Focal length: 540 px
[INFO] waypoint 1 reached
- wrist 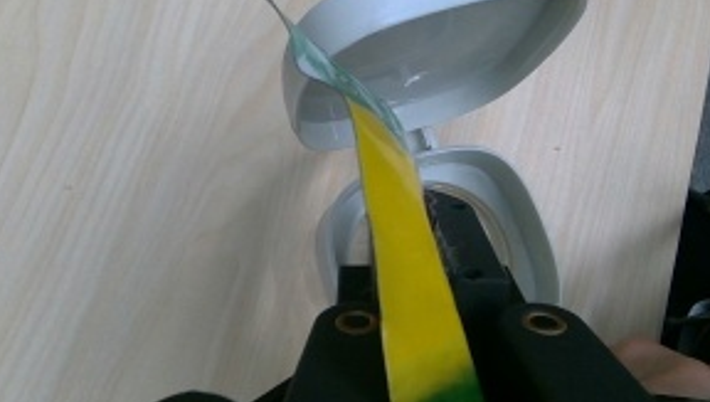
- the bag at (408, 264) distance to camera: 3.1 inches.
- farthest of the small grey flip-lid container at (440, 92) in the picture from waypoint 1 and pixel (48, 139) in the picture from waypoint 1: Pixel (48, 139) in the picture from waypoint 1.
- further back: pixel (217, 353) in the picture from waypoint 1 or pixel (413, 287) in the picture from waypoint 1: Pixel (217, 353) in the picture from waypoint 1.
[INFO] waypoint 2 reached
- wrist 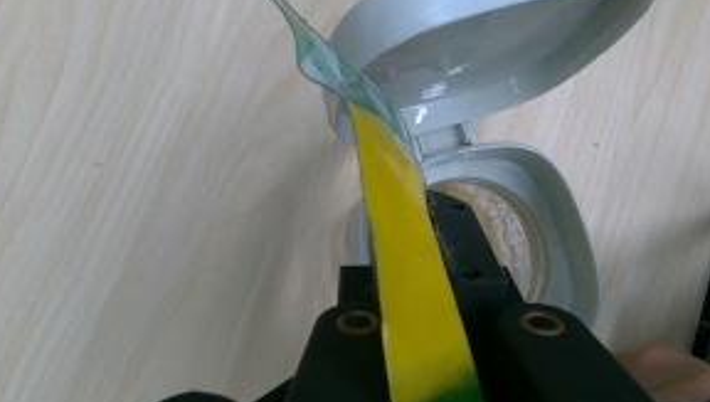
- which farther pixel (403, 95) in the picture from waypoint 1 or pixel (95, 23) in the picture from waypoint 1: Pixel (95, 23) in the picture from waypoint 1.
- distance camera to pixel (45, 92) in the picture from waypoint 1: 10.6 inches.
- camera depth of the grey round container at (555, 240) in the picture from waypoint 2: 7.2 inches.
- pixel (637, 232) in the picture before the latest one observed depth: 11.7 inches.
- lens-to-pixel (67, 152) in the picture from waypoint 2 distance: 10.3 inches.
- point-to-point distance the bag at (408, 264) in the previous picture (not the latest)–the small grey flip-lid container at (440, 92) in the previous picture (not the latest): 4.4 inches.
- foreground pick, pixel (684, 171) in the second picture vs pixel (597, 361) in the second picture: Pixel (597, 361) in the second picture.
